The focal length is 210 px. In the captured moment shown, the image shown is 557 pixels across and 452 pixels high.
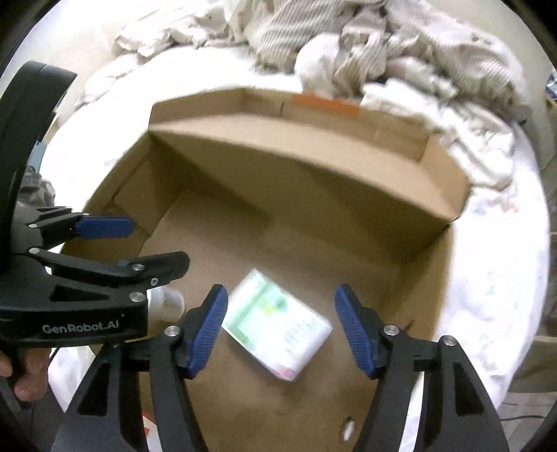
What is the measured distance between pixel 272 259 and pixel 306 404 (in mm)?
146

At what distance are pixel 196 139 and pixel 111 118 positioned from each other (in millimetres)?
336

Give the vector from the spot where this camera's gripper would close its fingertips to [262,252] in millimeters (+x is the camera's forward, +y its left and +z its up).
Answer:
(76, 18, 16)

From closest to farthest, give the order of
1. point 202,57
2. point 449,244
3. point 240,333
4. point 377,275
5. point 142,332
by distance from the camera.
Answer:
point 142,332
point 449,244
point 240,333
point 377,275
point 202,57

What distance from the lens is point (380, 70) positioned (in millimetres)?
241

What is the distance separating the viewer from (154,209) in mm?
217

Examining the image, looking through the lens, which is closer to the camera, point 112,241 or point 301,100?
point 112,241

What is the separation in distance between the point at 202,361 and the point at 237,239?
15.4 cm

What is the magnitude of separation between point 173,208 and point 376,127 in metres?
0.27

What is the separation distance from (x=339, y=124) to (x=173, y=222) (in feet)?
0.77

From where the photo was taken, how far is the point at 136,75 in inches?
15.09

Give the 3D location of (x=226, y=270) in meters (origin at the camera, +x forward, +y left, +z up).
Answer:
(0.201, 0.052, -0.038)

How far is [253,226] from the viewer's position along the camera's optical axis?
0.22 metres

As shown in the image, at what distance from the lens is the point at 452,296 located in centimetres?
16.0

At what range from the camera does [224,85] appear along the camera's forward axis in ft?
0.96

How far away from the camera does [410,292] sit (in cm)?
14.0

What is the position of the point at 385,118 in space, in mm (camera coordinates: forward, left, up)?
(212, -127, 137)

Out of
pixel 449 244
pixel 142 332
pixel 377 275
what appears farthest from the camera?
pixel 377 275

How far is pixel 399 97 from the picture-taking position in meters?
0.22

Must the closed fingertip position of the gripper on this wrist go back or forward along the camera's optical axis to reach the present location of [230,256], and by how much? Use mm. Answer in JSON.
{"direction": "forward", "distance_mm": 78}

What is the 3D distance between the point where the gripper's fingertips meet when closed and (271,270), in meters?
0.07

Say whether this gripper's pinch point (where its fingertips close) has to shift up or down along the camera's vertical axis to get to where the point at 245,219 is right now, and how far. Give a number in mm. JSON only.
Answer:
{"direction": "up", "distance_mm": 49}

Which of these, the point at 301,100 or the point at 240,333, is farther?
the point at 301,100

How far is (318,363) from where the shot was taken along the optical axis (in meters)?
0.16

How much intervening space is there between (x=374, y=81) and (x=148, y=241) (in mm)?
401

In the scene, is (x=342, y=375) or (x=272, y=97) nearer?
(x=342, y=375)

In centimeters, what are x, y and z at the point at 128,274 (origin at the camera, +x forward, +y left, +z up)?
(8.1, 7.2, -2.1)
